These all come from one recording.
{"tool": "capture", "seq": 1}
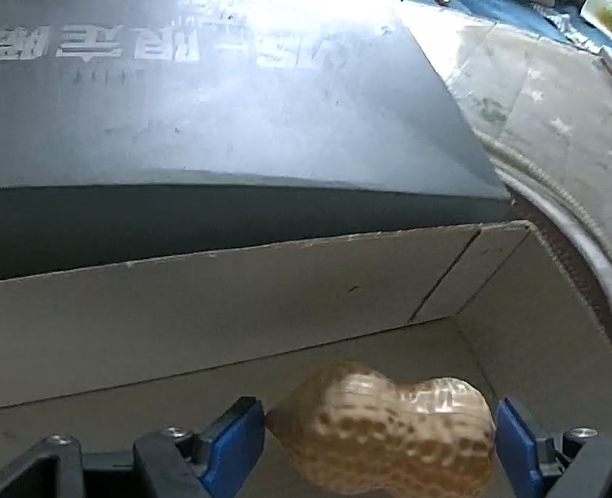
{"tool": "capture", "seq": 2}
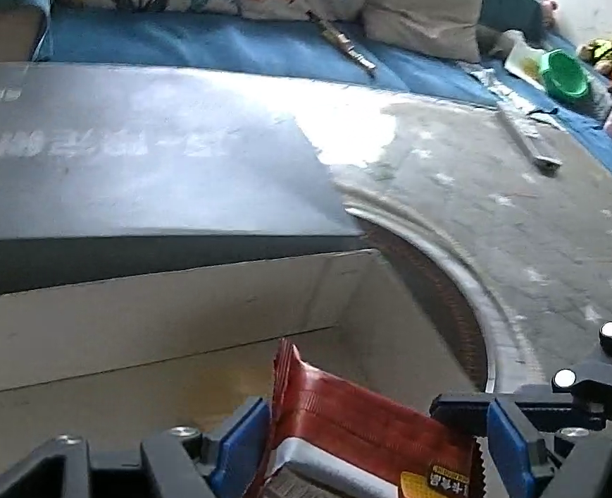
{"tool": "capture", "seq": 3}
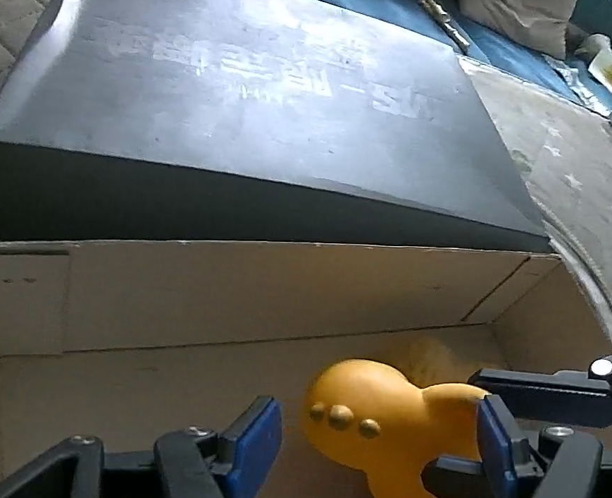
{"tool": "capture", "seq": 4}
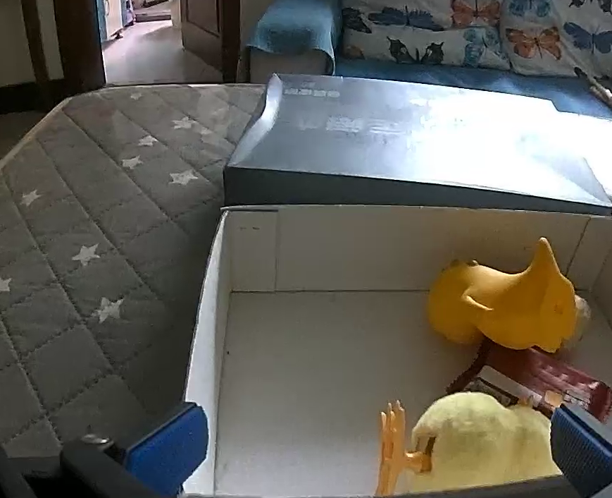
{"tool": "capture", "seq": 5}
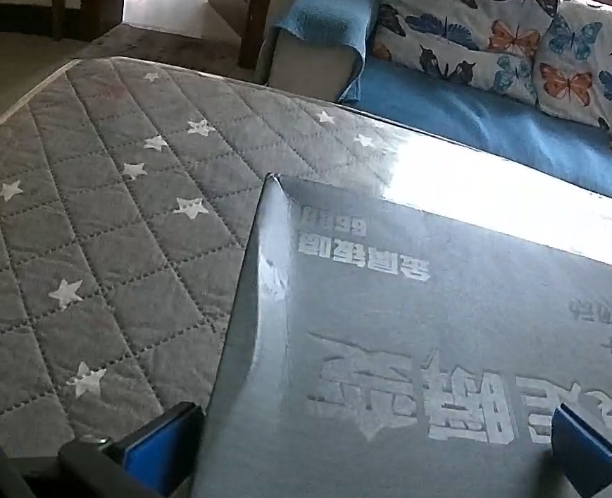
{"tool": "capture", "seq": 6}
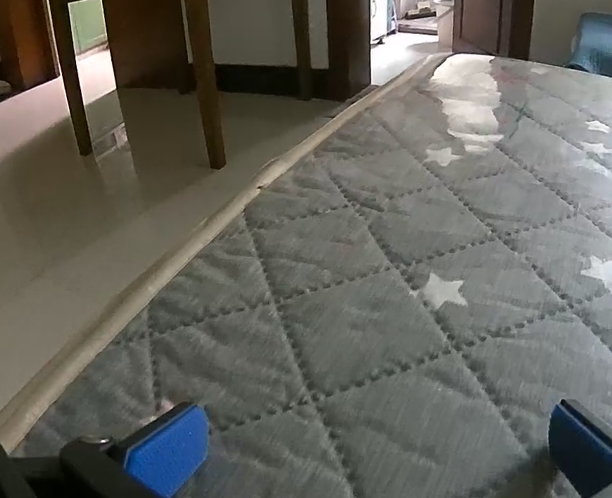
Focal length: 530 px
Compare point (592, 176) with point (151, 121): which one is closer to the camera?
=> point (592, 176)
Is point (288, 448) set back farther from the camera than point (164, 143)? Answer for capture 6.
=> no
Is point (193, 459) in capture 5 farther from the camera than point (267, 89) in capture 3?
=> no
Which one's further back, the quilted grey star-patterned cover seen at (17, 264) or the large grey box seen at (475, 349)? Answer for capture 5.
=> the quilted grey star-patterned cover
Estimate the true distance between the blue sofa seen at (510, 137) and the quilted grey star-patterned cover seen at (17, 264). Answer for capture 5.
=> approx. 135 cm
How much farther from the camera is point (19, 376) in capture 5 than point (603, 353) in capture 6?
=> 11 cm
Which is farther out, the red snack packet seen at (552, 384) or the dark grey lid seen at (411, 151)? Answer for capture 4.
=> the dark grey lid
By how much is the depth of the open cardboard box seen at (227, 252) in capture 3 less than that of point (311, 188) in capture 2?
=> 15 cm
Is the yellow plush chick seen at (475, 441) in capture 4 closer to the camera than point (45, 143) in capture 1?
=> no
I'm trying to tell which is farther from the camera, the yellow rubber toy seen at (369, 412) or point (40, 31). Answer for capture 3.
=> point (40, 31)
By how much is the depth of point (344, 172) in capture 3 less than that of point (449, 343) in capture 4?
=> 10 cm
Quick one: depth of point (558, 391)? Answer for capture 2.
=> approx. 15 cm
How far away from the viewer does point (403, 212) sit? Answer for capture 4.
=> approx. 32 cm
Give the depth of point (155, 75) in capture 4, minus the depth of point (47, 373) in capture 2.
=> 230 cm
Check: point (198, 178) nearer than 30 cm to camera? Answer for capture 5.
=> no
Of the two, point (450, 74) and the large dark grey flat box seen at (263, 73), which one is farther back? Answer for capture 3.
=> point (450, 74)
